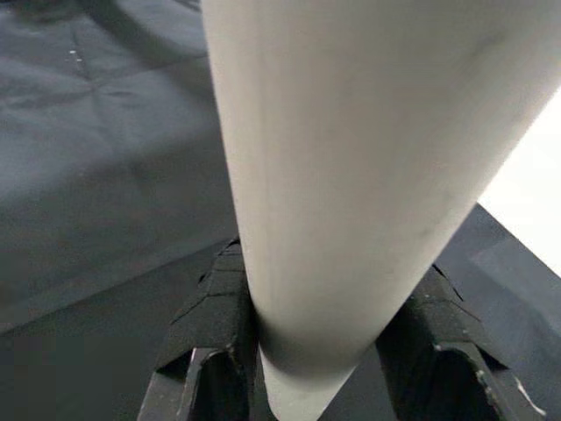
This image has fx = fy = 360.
Given pixel (444, 335) and pixel (348, 156), the farther one from the lens is pixel (444, 335).
The distance from pixel (182, 388) to pixel (73, 184) is nineteen centimetres.
The camera is separated from pixel (73, 184) by twenty-one centimetres.
The depth of pixel (182, 388) is six centimetres.
Pixel (244, 249) has a depth from the camera of six centimetres.
The estimated distance from pixel (348, 156) to pixel (244, 249) is three centimetres.
Along the camera's viewing axis, pixel (450, 57) is three centimetres out.
Relative to the camera, pixel (280, 18) sits at a depth of three centimetres.
